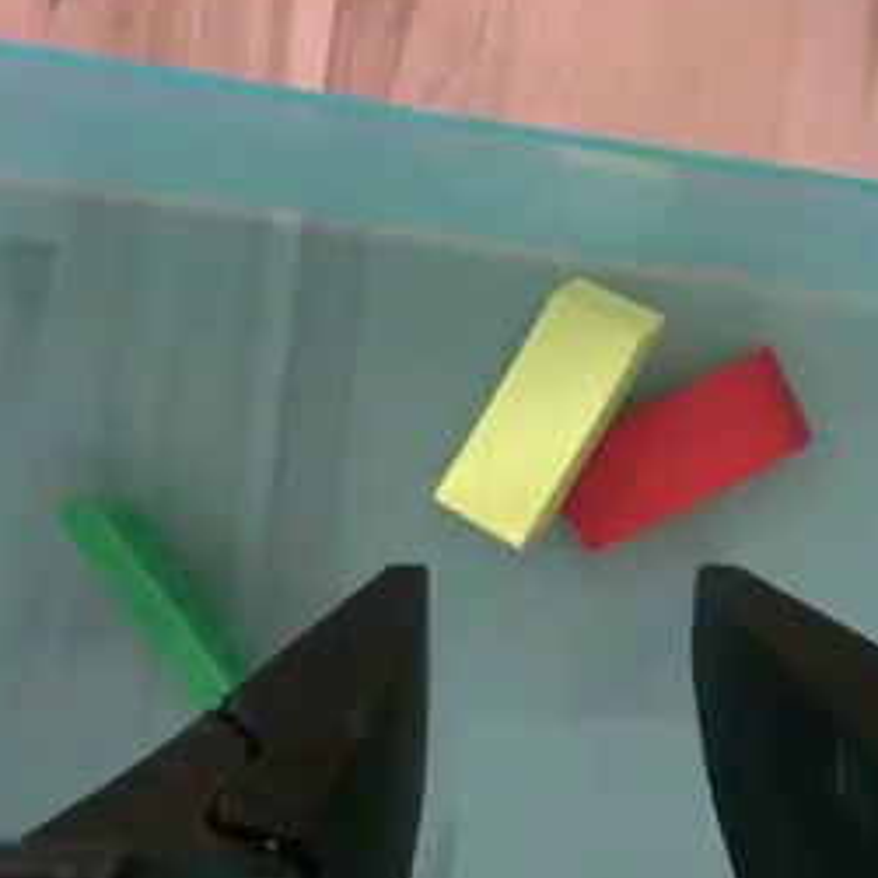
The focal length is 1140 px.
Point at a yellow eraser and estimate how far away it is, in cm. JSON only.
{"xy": [575, 369], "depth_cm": 20.6}
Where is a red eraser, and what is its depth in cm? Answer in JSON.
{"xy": [704, 435], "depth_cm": 21.6}
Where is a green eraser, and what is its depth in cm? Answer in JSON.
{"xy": [113, 540], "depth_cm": 19.6}
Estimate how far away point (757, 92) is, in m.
0.222
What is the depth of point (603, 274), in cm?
22.0
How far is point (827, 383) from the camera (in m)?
0.225
